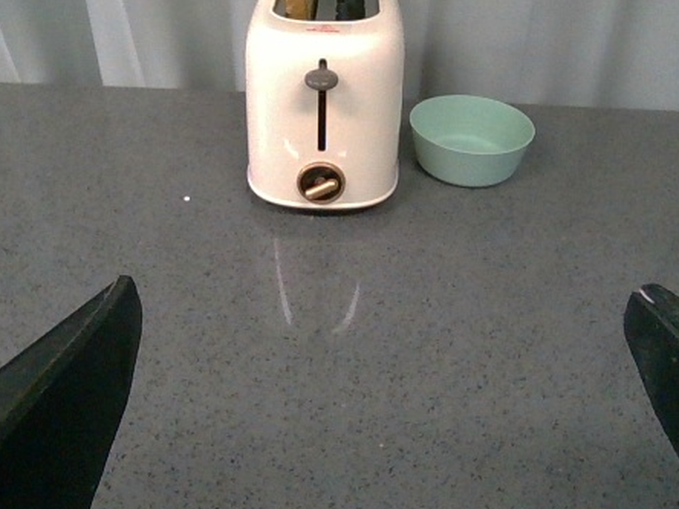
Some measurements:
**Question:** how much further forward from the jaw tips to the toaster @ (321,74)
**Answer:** 34.1 cm

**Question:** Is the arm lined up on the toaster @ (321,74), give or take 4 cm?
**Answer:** No

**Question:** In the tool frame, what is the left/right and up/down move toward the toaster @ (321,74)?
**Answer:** 1.0 cm to the left and 8.9 cm down

